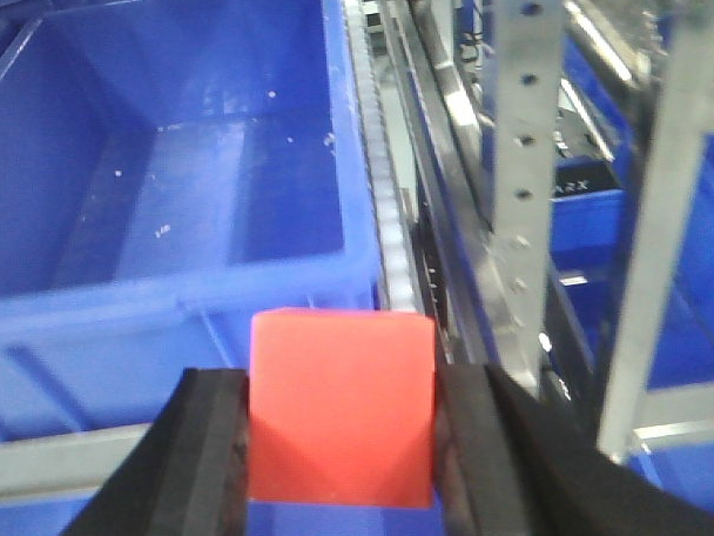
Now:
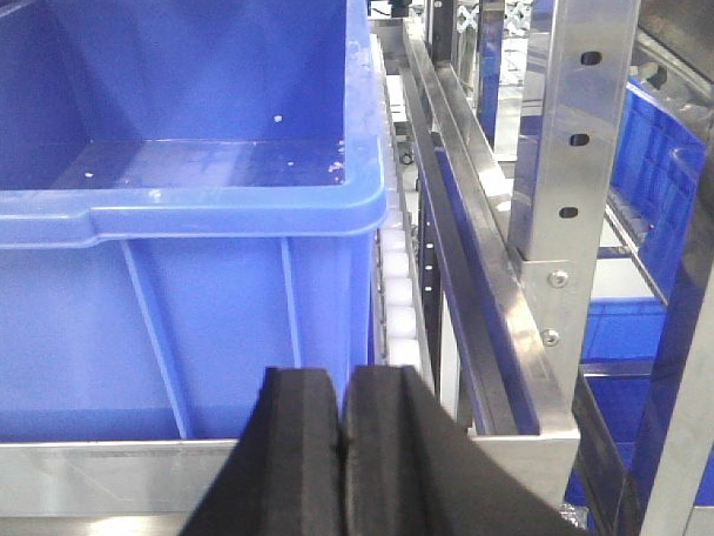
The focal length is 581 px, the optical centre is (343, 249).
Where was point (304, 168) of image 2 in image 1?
[303, 144]
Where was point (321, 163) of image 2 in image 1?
[317, 136]
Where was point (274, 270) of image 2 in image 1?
hidden
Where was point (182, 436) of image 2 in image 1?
hidden
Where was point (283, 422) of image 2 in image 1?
on the gripper
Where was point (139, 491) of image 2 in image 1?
hidden
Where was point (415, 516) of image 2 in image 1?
on the gripper
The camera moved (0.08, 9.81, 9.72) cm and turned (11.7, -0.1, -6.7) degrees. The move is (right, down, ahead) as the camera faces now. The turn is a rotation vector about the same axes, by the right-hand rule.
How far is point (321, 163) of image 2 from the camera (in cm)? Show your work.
In image 1: (317, 136)
Lens distortion: small
Without the rotation = (317, 136) rotated by (-11.7, 0.1, 6.7) degrees = (325, 254)
Shift in y = 254 - 163 = 91 px
Pixels from centre = 254 - 249 = 5 px
Depth = (focal length * move down - pixels from centre * move ahead) / shift = (581 * 9.81 - 5 * 9.72) / 91 = (5699.61 - 48.6) / 91 = 5651.01 / 91 = 62.1 cm
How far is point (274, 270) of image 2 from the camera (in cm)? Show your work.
In image 1: hidden, so can't triangulate
Depth by eye: about 25.6 cm
